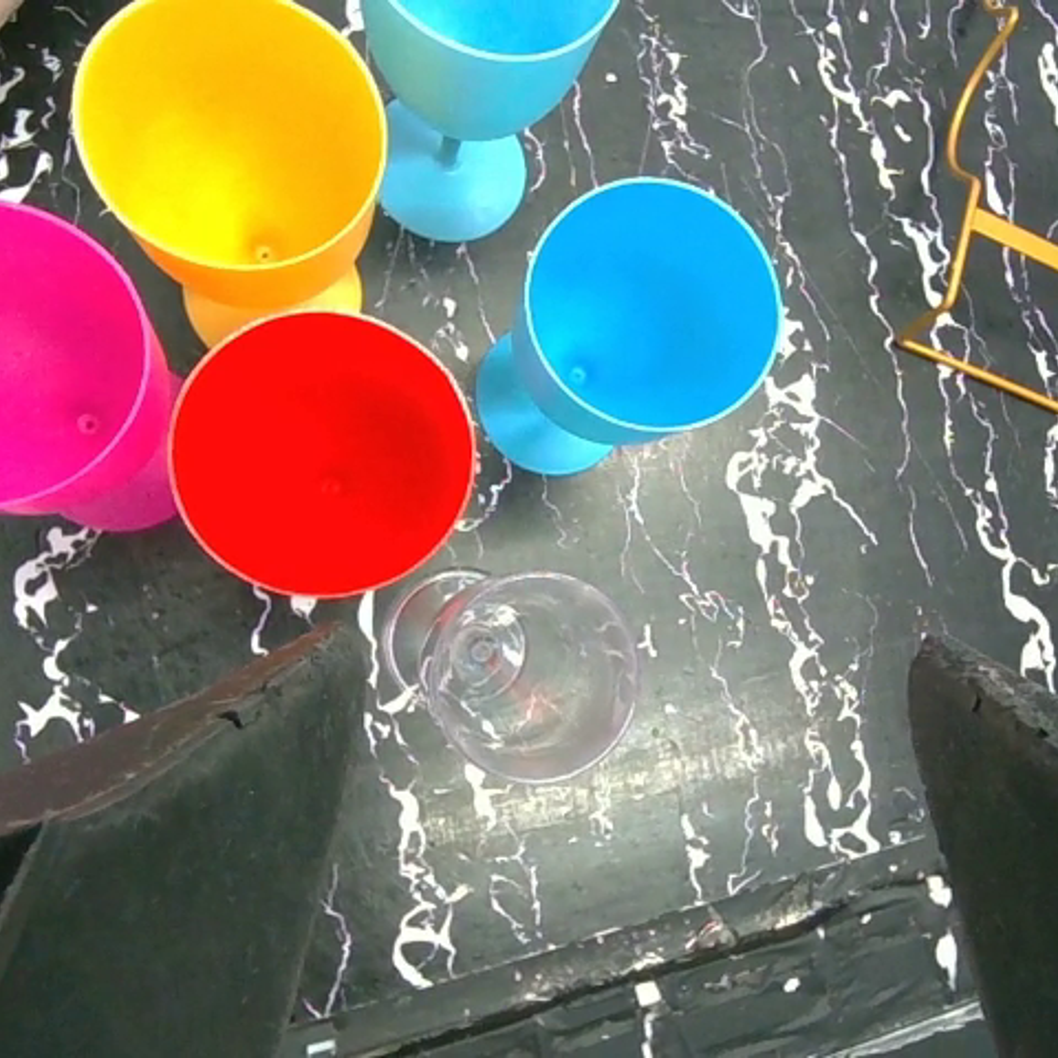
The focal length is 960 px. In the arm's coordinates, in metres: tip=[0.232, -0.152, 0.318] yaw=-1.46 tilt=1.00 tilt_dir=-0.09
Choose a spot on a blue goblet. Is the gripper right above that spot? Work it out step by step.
Blue goblet: at (635, 353)
Where the gripper would land: (443, 635)
Gap right in the picture ≈ 0.067 m
Gap up in the picture ≈ 0.115 m
Picture right, in the arm's axes = (cos(yaw), sin(yaw)) = (cos(-1.46), sin(-1.46)) = (0.111, -0.994)
Picture up, in the arm's axes = (-sin(yaw), cos(yaw)) = (0.994, 0.111)
Move = gap right × picture right + gap up × picture up = 0.067 × (0.111, -0.994) + 0.115 × (0.994, 0.111) = (0.122, -0.054) m
New position = tip + move = (0.232, -0.152) + (0.122, -0.054) = (0.354, -0.206) m
Distance to move = √(0.122² + (-0.054)²) = 0.133 m
Lined up (within 0.02 m)? 0.133 ≥ 0.02, so no
